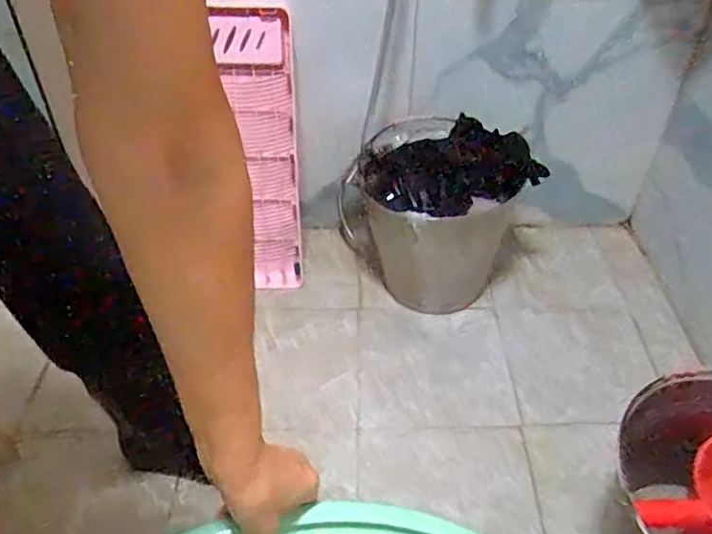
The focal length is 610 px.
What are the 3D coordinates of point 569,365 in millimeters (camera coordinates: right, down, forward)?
(447, 205, 1241)

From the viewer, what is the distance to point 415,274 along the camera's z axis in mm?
1283

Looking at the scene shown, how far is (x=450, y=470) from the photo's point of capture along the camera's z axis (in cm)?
107.5

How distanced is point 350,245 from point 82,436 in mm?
662

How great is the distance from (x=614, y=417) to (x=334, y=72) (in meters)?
0.853

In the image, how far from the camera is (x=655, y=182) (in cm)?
122.0

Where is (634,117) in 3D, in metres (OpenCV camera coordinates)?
(0.587, -0.315, 1.233)

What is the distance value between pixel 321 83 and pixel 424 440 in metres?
0.712

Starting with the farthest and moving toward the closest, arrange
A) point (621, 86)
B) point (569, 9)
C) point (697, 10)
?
point (621, 86) > point (569, 9) > point (697, 10)

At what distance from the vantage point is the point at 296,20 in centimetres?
114.5

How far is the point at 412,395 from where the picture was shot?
1.178 metres

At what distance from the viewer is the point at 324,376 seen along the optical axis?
46.59 inches

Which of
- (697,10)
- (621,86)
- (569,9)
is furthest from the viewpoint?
(621,86)

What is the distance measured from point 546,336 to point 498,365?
15.3cm

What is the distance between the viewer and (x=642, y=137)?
1202 mm

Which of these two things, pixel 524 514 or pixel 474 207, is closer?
pixel 524 514

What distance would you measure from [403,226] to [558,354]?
428 mm

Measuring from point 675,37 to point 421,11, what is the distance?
1.532 feet

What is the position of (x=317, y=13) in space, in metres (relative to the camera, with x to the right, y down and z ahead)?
(-0.071, -0.472, 1.132)

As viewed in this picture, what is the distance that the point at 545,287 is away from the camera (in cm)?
137.1

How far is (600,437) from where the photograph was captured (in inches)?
43.52

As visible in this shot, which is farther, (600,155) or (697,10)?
(600,155)

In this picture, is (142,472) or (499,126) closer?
(142,472)
